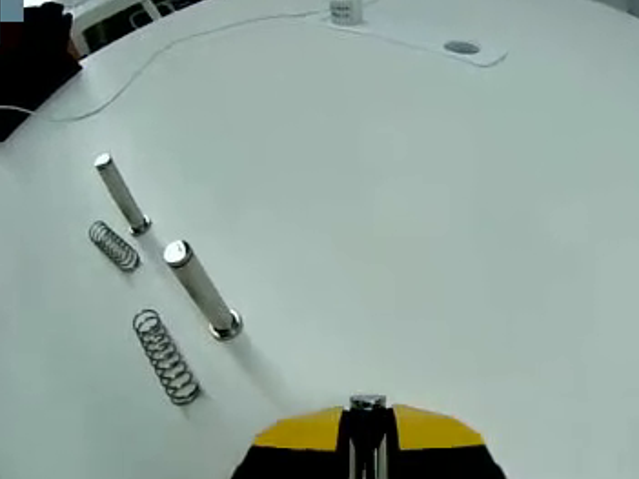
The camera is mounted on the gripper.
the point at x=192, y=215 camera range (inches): 10
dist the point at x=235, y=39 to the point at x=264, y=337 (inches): 18
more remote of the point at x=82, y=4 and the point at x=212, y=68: point at x=82, y=4
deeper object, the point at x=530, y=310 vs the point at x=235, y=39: point at x=235, y=39
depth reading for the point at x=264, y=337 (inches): 7
